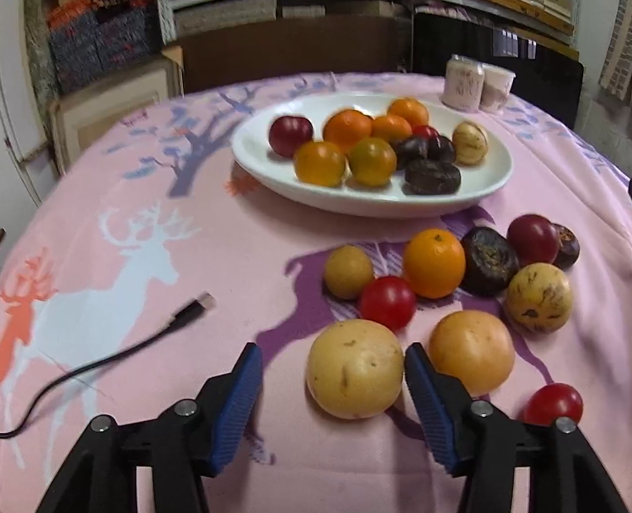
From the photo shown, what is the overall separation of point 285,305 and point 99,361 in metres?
0.114

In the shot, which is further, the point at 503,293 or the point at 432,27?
the point at 432,27

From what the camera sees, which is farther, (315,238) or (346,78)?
(346,78)

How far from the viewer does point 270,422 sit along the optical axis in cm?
11.9

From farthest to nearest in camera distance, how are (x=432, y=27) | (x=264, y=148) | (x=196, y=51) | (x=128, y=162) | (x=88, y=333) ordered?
(x=432, y=27) → (x=196, y=51) → (x=128, y=162) → (x=264, y=148) → (x=88, y=333)

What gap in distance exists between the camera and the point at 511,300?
0.458 ft

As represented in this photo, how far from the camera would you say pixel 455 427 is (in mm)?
63

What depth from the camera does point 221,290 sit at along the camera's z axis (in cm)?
17.4

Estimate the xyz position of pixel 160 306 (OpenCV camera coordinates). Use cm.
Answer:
(-9.5, 2.9, 16.5)

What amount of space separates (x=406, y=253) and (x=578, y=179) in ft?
1.037

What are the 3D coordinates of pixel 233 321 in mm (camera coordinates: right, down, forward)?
(-45, 35, 158)

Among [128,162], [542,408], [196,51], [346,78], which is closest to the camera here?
[542,408]

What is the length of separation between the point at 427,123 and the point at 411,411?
286 millimetres

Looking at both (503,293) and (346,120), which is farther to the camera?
(346,120)

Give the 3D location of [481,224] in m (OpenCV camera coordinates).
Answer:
(0.125, -0.026, 0.205)

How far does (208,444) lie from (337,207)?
0.498 feet

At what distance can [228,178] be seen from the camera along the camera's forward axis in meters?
0.263

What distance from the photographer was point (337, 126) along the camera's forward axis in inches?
9.57

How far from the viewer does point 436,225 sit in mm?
206

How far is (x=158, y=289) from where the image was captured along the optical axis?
174mm

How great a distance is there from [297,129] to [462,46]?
108.24 inches

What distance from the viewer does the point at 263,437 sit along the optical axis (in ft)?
0.372

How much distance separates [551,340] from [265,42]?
118.7cm
